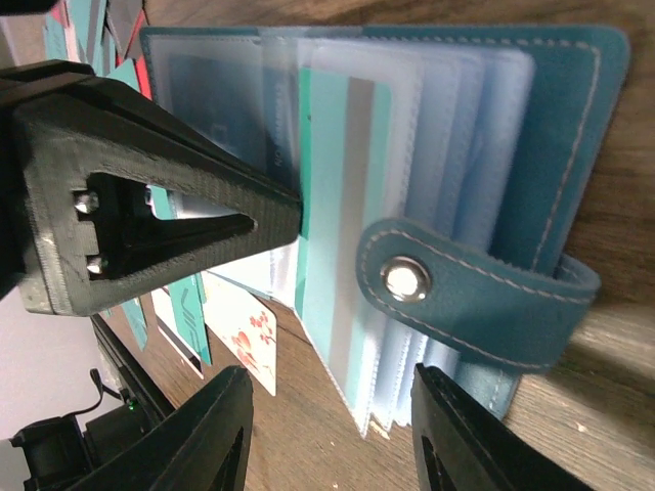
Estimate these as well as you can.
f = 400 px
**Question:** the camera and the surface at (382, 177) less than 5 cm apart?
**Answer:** no

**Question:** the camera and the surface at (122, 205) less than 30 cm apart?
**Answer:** yes

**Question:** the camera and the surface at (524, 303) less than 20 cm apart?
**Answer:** yes

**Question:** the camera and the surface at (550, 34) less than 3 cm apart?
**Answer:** no

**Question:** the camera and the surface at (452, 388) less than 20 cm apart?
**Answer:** yes

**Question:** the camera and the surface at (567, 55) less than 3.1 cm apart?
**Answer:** no

